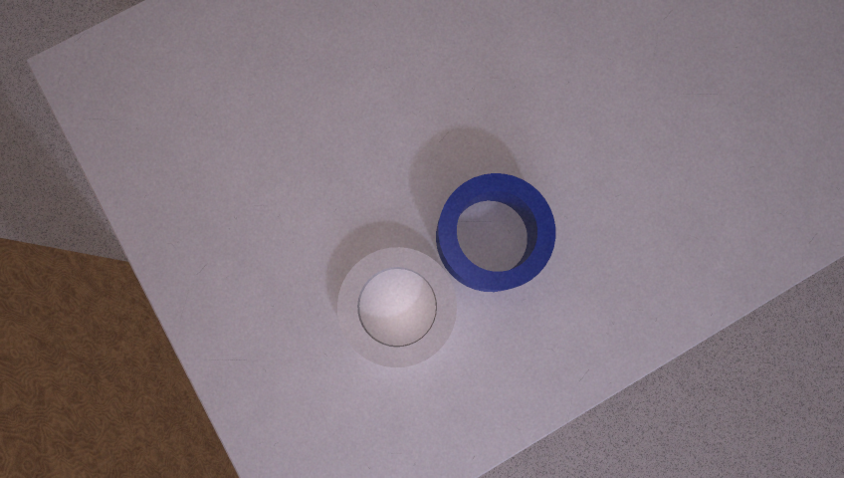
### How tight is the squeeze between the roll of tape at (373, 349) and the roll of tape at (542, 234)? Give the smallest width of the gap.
4 mm

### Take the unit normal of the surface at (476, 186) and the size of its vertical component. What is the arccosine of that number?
0 degrees

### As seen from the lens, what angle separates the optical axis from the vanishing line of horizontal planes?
83 degrees

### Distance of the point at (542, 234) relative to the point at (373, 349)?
192 mm

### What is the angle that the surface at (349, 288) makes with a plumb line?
90 degrees

